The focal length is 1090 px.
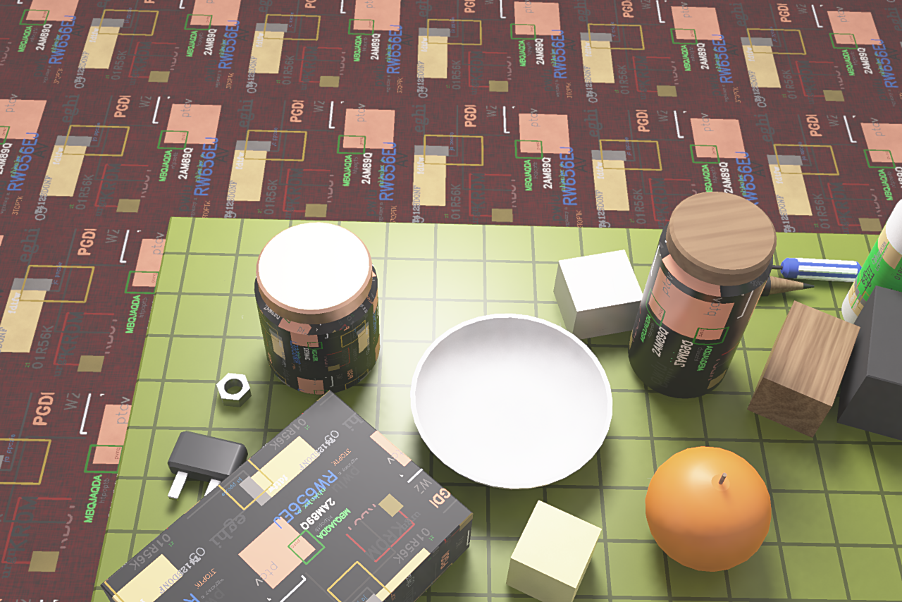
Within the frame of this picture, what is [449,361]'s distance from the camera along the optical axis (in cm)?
73.3

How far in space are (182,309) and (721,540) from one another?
1.304 ft

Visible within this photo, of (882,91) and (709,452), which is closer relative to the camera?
(709,452)

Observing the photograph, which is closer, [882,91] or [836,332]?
[836,332]

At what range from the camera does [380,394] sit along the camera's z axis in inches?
28.94

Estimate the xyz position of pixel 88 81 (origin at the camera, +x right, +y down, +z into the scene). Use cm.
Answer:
(-64.8, -39.2, 194.8)

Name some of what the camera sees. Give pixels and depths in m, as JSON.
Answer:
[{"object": "jar", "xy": [318, 307], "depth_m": 0.657}, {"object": "cube", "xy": [552, 555], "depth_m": 0.629}]

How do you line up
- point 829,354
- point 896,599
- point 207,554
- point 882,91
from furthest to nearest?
point 882,91
point 829,354
point 896,599
point 207,554

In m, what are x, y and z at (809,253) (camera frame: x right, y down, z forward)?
(0.269, -0.036, 0.819)

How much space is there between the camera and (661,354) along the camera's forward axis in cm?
70.5

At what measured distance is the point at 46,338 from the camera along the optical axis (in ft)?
5.334

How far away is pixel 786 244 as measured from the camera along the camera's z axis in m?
0.823

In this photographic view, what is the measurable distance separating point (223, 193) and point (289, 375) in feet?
3.748

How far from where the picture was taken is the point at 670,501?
633 millimetres

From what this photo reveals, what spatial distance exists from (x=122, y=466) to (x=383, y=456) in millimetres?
177

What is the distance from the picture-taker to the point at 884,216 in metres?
1.820

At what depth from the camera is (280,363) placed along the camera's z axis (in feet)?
2.332
